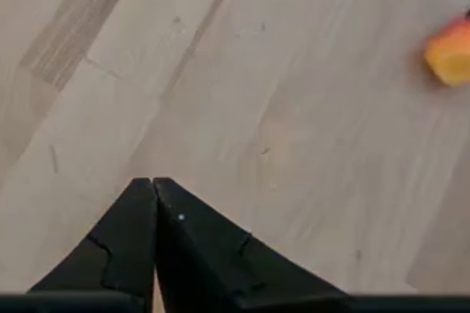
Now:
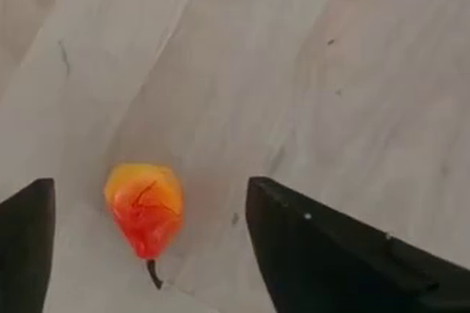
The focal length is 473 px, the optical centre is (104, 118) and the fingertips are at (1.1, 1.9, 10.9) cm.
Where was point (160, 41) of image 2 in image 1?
[131, 147]
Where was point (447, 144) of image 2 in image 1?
[360, 234]
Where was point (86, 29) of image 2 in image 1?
[72, 136]
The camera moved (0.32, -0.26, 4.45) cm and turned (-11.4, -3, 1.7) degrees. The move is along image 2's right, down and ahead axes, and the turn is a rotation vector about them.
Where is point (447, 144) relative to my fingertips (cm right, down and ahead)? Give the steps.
Same point in image 1: (360, 234)
Lens distortion: small
Without the rotation = (360, 234) rotated by (11.4, 3, -1.7) degrees = (387, 132)
Shift in x = 387 − 447 = -60 px
Pixels from centre = 387 − 104 = 283 px
Depth = (focal length × move right − pixels from centre × move ahead) / shift = (473 × 0.32 − 283 × 4.45) / (-60) = (151.36 − 1259.35) / (-60) = -1107.99 / (-60) = 18.5 cm
Right of the camera ≈ 13.6 cm
Down from the camera ≈ 1.0 cm
Offset = (right, down, depth) − fingertips = (13.6, 1.0, 18.5) − (1.1, 1.9, 10.9) = (12.5, -0.9, 7.6) cm
Between the fingers? no
